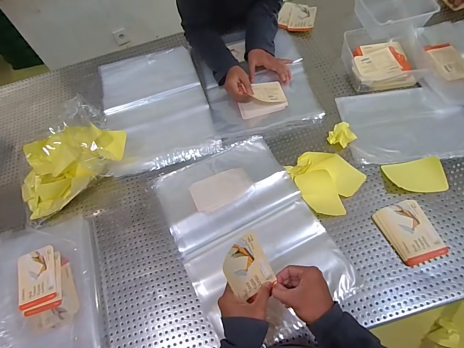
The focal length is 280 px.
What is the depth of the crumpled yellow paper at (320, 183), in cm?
69.0
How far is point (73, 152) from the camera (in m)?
0.65
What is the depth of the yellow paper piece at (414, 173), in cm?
66.7
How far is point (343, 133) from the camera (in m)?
0.72
